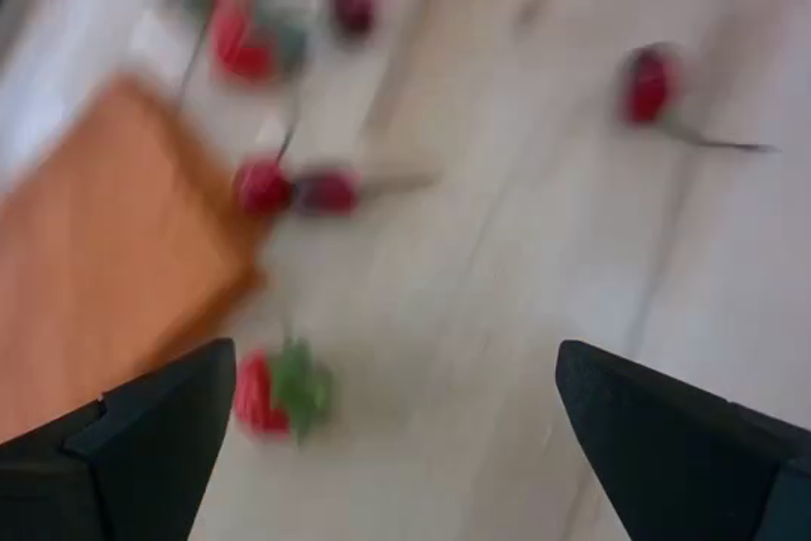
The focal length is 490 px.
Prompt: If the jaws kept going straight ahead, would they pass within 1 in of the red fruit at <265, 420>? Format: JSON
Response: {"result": false}

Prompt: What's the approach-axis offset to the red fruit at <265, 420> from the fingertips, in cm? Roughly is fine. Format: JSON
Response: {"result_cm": 4}

